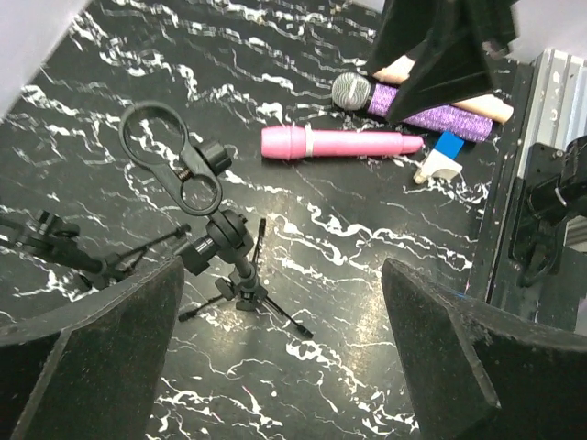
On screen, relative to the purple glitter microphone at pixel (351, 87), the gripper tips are lower.
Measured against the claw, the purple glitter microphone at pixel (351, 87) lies right.
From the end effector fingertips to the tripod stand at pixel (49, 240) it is 9.0in.
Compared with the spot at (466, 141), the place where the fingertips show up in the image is lower.
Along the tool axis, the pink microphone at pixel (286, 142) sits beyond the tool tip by 12.5in.
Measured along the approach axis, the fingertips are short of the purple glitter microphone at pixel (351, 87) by 15.6in.
